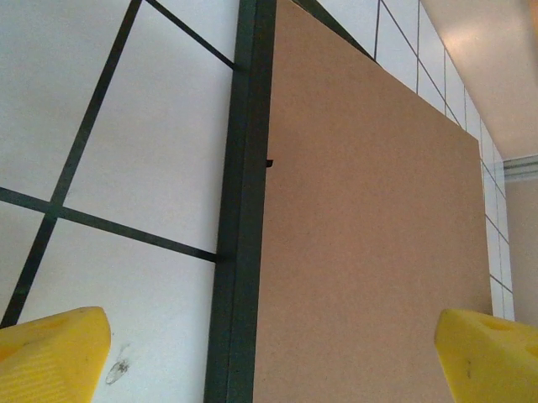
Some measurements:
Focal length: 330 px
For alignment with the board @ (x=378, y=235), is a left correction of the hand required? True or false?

false

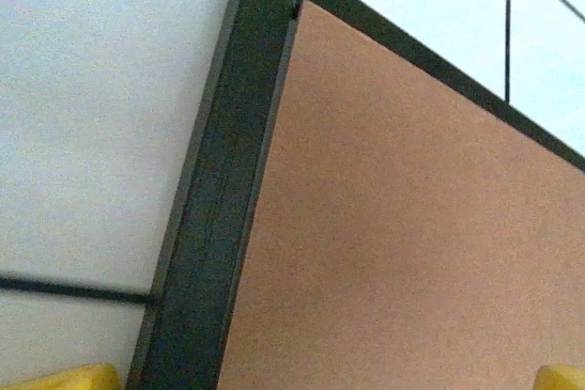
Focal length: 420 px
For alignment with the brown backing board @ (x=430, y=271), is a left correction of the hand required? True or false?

false

